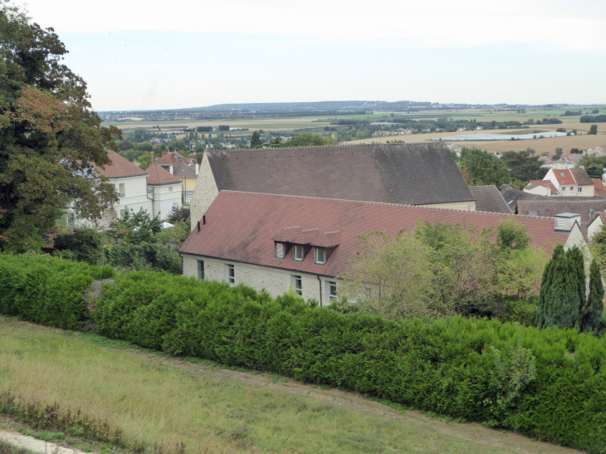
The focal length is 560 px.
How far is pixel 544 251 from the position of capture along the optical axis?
70.0 feet

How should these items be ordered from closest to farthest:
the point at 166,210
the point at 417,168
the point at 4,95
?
the point at 4,95
the point at 417,168
the point at 166,210

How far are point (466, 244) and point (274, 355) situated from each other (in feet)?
25.8

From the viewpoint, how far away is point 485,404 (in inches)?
470

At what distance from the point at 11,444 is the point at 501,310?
16.3 meters

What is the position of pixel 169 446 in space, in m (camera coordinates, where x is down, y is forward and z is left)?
(3.38, 8.55, 2.05)

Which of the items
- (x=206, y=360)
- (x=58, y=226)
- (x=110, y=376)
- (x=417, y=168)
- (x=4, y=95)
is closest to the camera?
(x=110, y=376)

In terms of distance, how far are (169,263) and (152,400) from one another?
2664cm

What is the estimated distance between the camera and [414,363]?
42.8 ft

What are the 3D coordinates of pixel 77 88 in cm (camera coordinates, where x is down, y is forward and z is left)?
(-688, 2766, 1119)

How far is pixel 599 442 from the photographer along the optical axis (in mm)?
10617

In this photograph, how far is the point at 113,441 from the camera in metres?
8.68

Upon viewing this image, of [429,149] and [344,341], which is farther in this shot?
[429,149]

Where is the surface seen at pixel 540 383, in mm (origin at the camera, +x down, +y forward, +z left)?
(3198, 11414, -4857)

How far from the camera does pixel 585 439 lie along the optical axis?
10805 mm

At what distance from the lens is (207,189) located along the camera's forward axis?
4178cm

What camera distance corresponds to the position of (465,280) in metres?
18.7

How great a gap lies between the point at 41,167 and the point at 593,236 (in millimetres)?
33694

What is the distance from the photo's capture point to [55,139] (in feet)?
82.7

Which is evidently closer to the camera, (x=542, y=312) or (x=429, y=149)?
(x=542, y=312)

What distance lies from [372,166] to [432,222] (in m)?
18.7

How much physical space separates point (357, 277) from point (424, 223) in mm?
6328
